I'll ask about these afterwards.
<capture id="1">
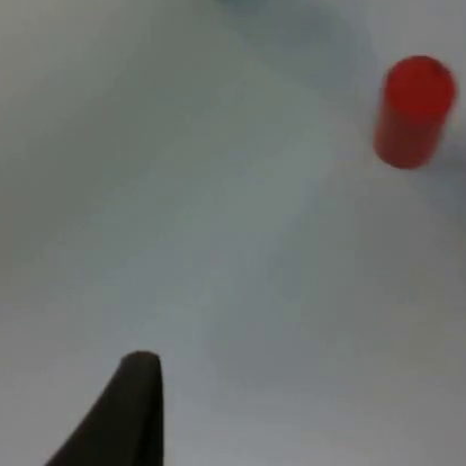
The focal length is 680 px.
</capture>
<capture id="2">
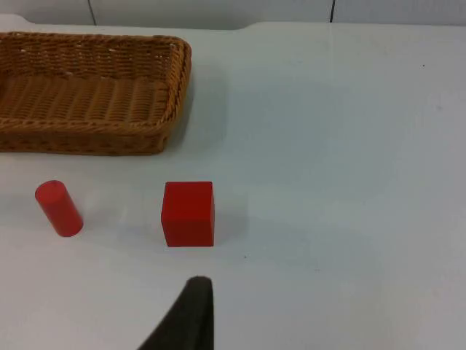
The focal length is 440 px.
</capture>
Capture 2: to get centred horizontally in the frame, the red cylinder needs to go right.
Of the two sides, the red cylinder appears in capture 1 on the right.
